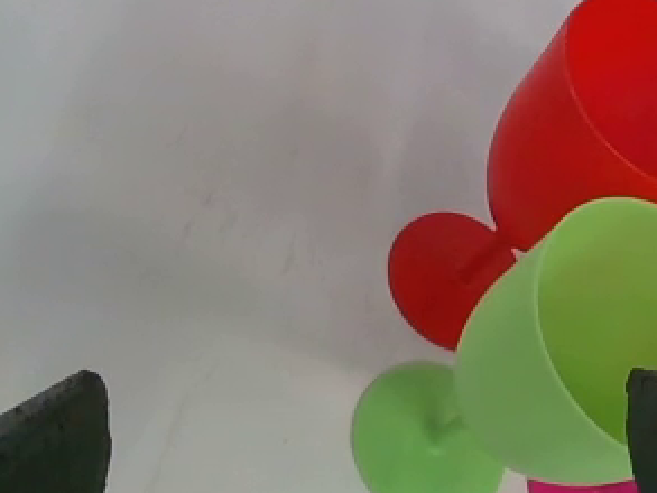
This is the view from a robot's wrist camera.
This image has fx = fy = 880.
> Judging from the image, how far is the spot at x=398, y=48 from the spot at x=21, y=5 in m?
0.194
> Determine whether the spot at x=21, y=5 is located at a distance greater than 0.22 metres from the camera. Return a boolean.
True
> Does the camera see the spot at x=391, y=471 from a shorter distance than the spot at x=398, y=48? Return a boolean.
True
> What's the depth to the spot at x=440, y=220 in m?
0.444
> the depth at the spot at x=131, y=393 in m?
0.366
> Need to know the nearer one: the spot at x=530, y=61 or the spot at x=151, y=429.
spot at x=151, y=429
